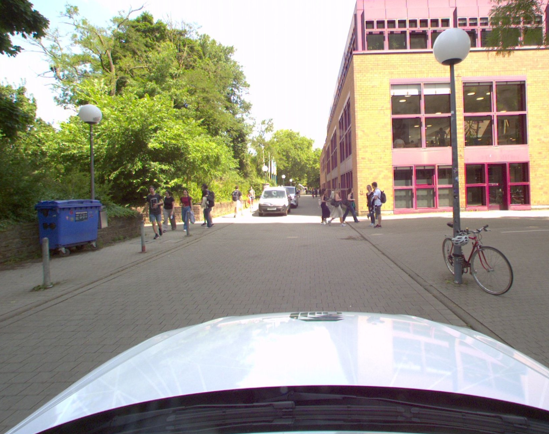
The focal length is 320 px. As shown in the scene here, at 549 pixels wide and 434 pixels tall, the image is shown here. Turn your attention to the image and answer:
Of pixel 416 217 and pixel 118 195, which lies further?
pixel 118 195

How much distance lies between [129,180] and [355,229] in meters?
11.8

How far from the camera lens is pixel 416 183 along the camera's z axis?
17.5 meters

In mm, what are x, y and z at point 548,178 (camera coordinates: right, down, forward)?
(15527, -2085, 16427)

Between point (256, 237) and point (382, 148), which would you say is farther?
point (382, 148)

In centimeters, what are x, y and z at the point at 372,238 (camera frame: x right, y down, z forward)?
(310, 67, 988)

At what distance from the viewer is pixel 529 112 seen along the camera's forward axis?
16.3 metres

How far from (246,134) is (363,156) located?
26.5m

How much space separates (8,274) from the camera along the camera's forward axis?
259 inches

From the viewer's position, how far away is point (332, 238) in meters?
10.3

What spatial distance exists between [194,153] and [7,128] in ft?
27.6

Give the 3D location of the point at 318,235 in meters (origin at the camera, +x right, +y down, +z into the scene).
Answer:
(1.55, 0.62, 10.84)

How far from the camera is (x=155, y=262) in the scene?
740 cm

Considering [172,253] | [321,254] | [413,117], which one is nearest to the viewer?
[321,254]

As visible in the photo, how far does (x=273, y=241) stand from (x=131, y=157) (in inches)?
426

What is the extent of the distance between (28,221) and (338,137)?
78.0 feet

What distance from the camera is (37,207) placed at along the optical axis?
8602 mm

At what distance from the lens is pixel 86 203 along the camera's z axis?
8.88 meters

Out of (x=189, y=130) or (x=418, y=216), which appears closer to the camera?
(x=418, y=216)

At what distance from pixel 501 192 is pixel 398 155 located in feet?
24.9

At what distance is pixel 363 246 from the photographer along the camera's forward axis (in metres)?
8.57

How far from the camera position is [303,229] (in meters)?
12.7

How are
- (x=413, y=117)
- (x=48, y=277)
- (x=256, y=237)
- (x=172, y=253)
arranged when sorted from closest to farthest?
(x=48, y=277)
(x=172, y=253)
(x=256, y=237)
(x=413, y=117)
